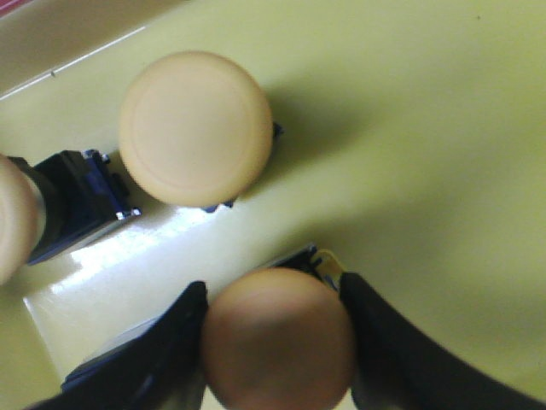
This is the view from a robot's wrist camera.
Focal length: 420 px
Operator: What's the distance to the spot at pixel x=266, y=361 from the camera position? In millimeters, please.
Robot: 93
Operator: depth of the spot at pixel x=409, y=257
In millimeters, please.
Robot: 176
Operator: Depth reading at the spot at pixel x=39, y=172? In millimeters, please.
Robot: 140
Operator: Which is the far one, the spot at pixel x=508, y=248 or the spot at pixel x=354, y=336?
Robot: spot at pixel x=508, y=248
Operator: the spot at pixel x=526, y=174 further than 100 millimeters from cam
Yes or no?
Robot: yes
